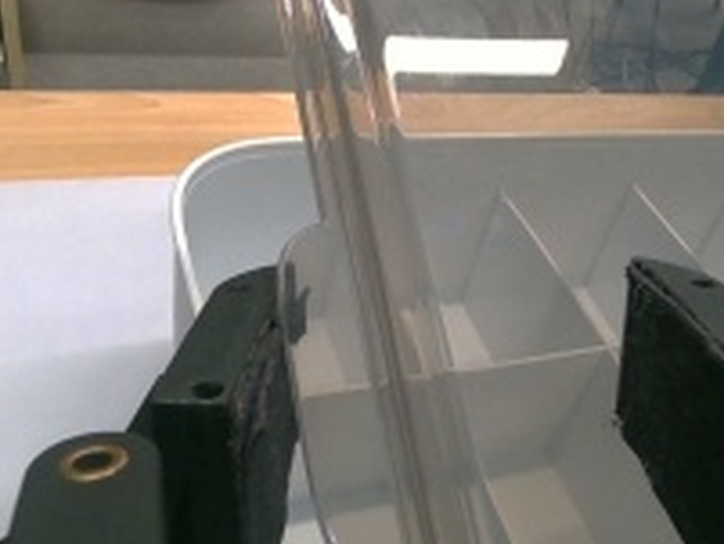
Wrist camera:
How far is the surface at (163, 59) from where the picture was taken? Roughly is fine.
~150 centimetres
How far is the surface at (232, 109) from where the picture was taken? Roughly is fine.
~41 centimetres
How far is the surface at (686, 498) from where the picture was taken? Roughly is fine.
~9 centimetres
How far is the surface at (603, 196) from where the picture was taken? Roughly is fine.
~18 centimetres
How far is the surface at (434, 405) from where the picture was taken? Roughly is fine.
~8 centimetres
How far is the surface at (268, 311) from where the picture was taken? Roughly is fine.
~9 centimetres
